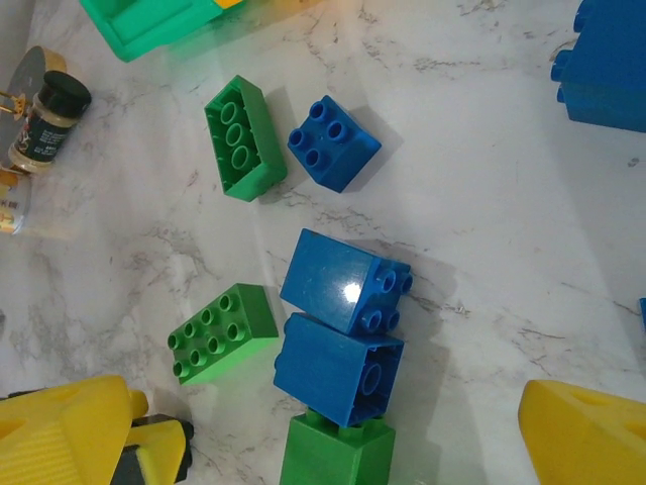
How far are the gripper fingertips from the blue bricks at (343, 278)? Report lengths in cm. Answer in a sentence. From the end effector fingertips to the blue bricks at (343, 278) it is 6.4cm.
